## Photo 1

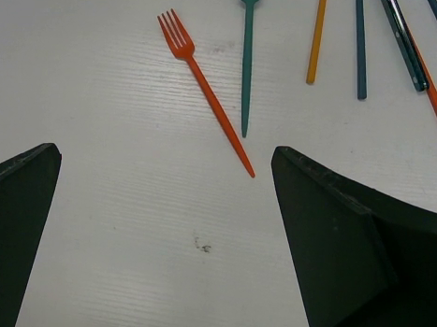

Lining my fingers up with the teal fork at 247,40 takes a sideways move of 71mm to the right.
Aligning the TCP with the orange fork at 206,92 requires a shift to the right.
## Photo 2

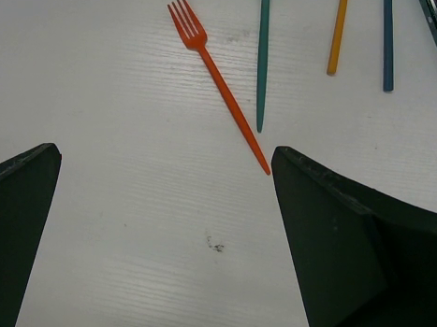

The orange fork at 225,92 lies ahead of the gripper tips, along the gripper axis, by 138mm.
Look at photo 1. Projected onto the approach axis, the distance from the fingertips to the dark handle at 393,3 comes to 216mm.
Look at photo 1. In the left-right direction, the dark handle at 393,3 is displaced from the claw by 207mm to the right.
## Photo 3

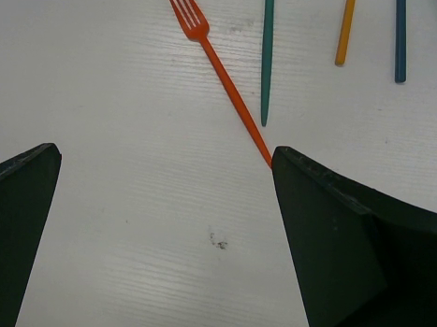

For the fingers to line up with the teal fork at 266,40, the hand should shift 80mm to the right.
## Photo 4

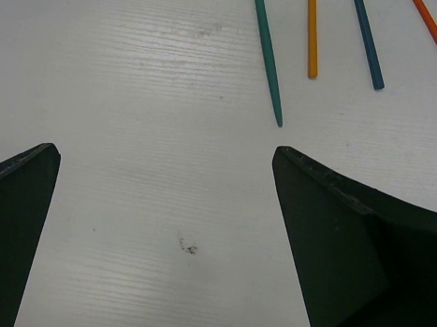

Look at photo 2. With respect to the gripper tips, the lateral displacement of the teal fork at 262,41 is 80mm to the right.
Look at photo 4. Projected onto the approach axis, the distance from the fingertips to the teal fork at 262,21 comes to 180mm.
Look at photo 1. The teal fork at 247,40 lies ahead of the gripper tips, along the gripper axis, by 196mm.
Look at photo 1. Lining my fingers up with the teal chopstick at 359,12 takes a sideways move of 179mm to the right.
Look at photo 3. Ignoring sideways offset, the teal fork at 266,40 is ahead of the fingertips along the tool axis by 165mm.
